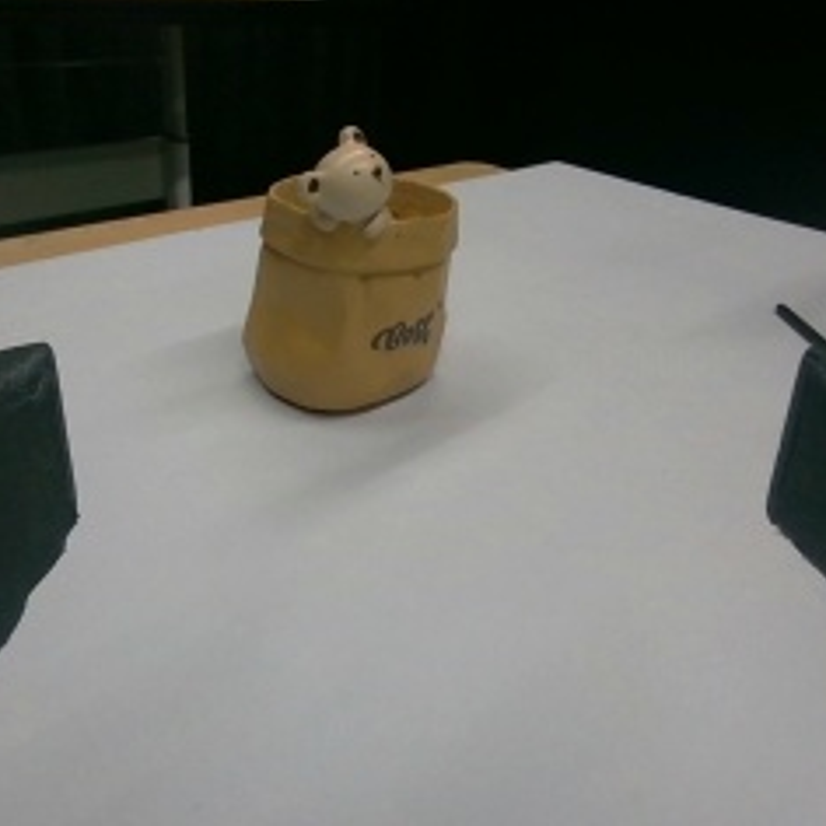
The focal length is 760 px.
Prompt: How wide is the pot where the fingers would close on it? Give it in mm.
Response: ~74 mm

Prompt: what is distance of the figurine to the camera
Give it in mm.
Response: ~251 mm

